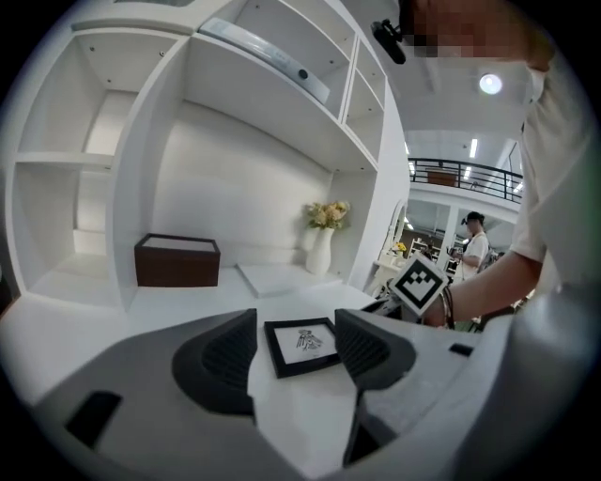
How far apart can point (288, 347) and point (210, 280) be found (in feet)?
0.815

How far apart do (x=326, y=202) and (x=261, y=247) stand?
0.399 meters

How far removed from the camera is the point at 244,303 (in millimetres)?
306

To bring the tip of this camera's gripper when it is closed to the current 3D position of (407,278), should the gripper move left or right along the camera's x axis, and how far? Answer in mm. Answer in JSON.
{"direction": "right", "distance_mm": 144}

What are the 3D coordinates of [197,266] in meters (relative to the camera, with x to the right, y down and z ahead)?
(-0.245, 0.063, 0.292)

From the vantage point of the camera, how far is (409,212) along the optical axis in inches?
171.73

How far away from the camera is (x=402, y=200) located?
5.199ft

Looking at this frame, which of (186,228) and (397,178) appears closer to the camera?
(186,228)

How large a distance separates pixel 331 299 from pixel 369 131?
2.400ft

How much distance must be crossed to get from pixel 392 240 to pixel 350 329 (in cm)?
183.9

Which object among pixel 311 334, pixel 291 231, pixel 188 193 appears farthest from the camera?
pixel 291 231

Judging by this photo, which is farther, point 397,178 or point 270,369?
point 397,178

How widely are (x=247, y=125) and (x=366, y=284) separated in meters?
1.682

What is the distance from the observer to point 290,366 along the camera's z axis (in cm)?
17.4

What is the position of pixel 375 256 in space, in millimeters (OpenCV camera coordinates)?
(803, 184, 1417)

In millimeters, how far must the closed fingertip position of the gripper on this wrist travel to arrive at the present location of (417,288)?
162

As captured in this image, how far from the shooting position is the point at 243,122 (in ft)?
1.230

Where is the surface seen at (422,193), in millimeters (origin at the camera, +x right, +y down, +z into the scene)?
(3384, -1281, 3131)

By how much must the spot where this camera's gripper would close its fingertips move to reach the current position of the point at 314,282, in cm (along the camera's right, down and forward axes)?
(4.1, 10.1, 39.1)

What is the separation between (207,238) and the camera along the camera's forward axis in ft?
1.341

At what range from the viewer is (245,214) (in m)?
0.477

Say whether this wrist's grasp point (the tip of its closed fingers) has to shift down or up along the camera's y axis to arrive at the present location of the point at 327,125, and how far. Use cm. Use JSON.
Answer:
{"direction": "up", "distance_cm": 37.5}

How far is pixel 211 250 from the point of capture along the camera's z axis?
32.4cm

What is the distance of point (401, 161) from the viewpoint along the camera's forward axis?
54.78 inches

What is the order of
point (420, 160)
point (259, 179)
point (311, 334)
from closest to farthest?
point (311, 334), point (259, 179), point (420, 160)

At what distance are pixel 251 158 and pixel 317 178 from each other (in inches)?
12.96

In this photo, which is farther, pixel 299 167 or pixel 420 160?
pixel 420 160
